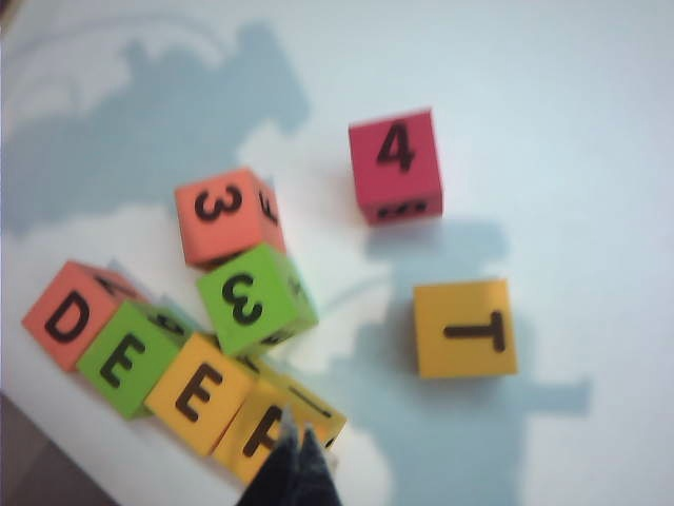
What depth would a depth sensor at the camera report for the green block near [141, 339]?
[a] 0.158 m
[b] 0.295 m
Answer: b
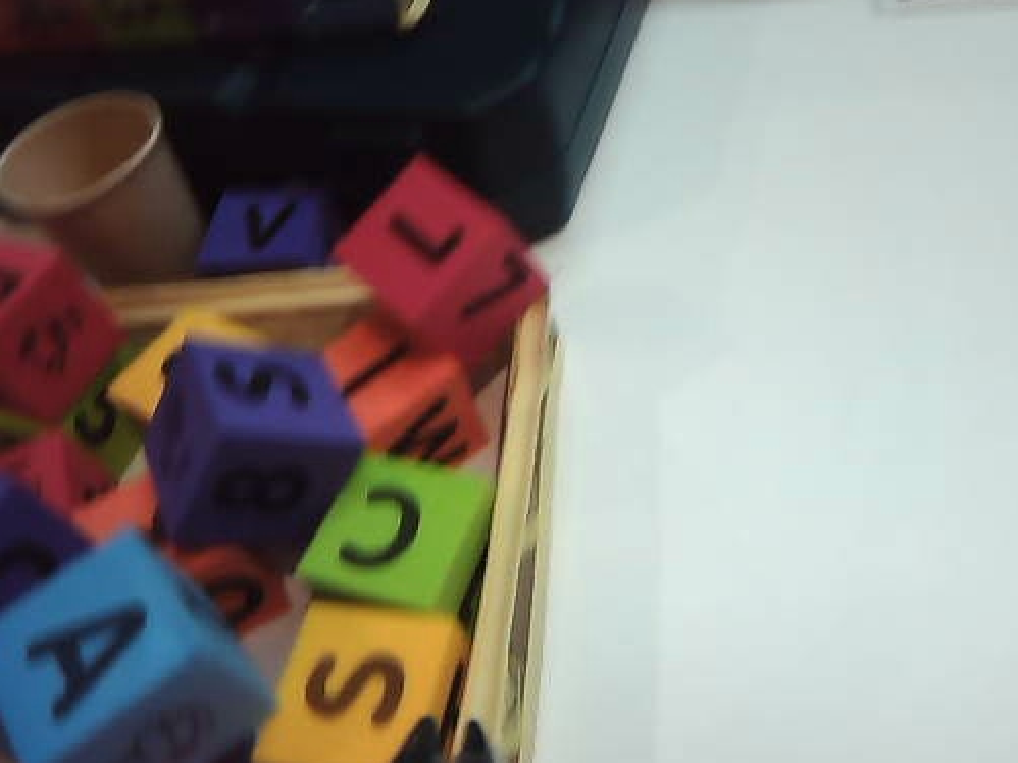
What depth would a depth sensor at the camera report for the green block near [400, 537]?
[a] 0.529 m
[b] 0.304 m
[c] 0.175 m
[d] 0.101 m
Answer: b
